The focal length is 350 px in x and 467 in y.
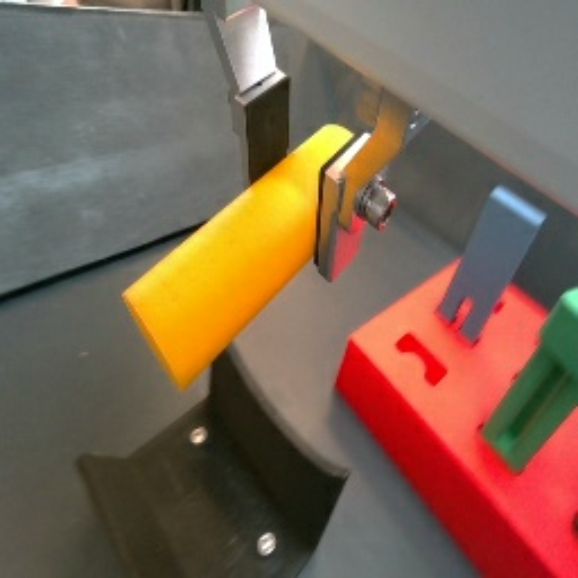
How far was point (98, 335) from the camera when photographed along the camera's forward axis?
0.31 metres

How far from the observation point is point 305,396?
0.32 meters

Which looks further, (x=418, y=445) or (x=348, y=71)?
(x=348, y=71)

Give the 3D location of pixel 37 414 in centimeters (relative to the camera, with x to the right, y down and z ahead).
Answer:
(-18.2, 7.0, 25.8)

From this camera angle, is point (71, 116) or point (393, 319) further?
point (71, 116)

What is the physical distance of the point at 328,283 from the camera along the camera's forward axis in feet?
1.40

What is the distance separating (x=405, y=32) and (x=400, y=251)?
1.549ft

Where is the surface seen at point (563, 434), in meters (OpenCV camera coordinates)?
(0.227, 0.088, 0.282)

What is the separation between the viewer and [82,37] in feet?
1.25

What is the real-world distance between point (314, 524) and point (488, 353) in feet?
0.69

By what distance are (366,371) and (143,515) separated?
18.4 centimetres

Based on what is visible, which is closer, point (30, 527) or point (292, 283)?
point (30, 527)

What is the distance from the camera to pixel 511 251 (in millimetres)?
288

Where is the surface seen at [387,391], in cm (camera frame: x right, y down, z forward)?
(8.4, 6.2, 28.4)

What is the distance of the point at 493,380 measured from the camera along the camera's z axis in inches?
11.99

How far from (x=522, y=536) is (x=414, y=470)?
0.245 ft

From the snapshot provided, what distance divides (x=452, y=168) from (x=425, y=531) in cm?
41.0

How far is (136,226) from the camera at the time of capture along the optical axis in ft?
1.27

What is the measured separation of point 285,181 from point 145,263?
11.56 inches

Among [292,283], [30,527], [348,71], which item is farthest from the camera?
[348,71]

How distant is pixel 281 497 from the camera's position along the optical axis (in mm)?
243

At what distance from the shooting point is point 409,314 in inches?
13.27

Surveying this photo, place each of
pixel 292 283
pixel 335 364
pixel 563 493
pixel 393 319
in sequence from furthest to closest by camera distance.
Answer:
pixel 292 283, pixel 335 364, pixel 393 319, pixel 563 493
